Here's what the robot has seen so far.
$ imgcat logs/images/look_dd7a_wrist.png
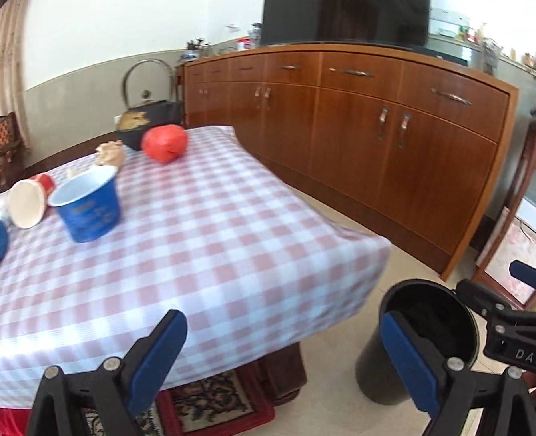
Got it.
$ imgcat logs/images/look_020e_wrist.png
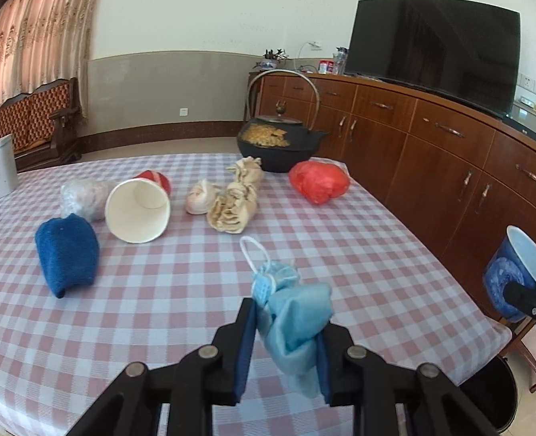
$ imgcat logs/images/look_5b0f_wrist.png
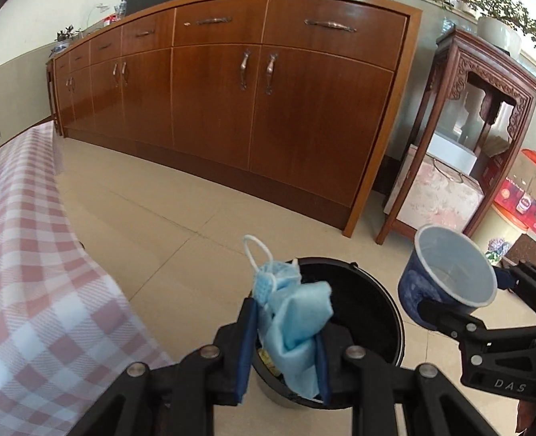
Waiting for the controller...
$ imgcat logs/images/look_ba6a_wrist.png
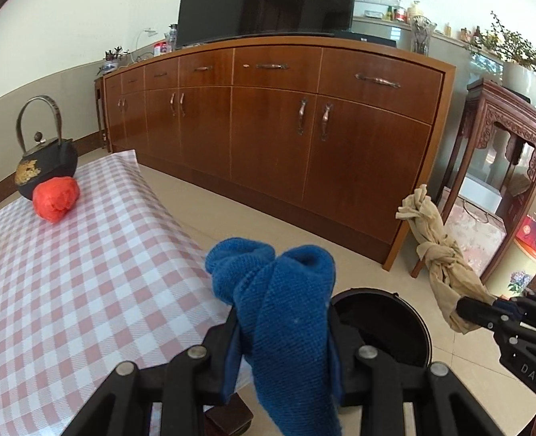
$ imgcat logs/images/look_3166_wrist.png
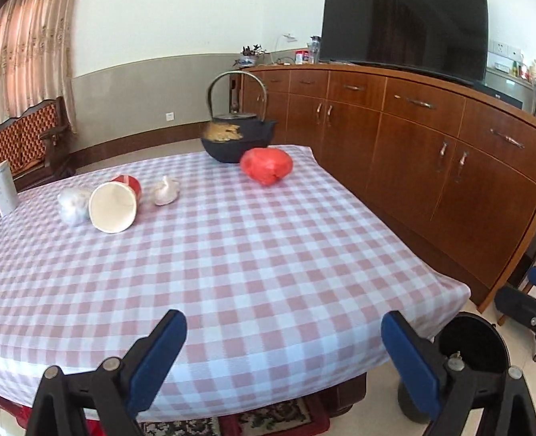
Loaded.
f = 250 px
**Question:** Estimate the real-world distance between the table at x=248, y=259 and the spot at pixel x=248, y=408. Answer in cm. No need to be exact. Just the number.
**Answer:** 15

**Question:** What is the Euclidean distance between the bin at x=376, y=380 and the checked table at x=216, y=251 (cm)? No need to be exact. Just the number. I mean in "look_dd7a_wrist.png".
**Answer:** 43

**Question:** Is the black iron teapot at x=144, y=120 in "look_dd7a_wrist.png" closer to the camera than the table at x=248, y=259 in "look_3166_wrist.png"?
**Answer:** No

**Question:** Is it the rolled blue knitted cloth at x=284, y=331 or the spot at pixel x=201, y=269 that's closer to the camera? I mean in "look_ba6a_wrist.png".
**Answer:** rolled blue knitted cloth at x=284, y=331

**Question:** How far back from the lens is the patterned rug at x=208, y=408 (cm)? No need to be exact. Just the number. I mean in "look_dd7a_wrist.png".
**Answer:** 34

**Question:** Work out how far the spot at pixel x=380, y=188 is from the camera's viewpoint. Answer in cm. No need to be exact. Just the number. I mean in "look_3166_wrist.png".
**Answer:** 105

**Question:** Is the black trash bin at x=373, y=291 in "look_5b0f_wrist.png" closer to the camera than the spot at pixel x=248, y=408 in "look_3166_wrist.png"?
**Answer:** No

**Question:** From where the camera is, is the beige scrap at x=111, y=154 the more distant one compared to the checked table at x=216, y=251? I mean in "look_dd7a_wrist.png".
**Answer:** Yes

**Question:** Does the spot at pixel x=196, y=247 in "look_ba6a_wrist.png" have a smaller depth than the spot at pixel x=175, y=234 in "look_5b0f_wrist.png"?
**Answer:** Yes

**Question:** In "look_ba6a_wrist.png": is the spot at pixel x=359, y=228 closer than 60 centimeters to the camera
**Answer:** No

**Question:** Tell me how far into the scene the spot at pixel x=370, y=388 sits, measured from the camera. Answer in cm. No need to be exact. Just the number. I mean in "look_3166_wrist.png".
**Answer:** 47

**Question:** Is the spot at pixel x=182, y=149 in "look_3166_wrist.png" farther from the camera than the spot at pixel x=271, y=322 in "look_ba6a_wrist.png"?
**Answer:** Yes

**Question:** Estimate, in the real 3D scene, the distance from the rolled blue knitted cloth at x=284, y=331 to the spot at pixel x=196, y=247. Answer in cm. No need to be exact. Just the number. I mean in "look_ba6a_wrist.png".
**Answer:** 20

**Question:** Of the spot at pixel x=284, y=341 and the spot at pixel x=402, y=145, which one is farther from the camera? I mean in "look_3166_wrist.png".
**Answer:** spot at pixel x=402, y=145

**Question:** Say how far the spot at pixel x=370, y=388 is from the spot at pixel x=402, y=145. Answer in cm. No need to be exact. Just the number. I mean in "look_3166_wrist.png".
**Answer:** 91

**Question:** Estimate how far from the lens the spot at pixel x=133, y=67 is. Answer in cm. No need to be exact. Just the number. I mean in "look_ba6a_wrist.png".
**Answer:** 120

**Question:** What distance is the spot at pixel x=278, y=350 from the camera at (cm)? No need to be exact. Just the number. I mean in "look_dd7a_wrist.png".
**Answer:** 33

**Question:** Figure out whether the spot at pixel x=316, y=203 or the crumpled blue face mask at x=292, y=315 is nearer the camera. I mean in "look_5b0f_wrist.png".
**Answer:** crumpled blue face mask at x=292, y=315

